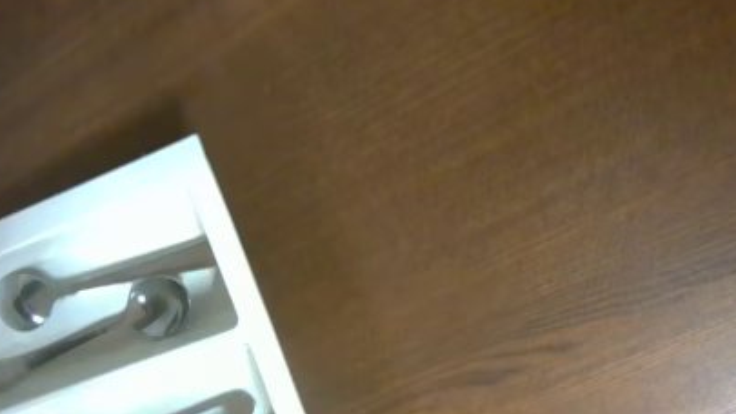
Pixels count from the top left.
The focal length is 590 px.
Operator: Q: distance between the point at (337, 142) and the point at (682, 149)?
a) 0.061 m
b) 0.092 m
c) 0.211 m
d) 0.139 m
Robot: c
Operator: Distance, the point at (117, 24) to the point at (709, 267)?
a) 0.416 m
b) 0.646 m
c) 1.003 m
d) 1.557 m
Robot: a
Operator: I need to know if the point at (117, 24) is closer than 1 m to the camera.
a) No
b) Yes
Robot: b
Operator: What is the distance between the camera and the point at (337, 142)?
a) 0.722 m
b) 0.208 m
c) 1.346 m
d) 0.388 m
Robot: d
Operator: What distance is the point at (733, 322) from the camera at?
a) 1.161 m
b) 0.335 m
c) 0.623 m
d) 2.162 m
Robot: b
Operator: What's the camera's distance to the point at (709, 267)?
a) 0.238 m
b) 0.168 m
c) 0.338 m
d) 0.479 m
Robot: c
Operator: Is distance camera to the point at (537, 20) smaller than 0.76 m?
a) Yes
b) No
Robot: a
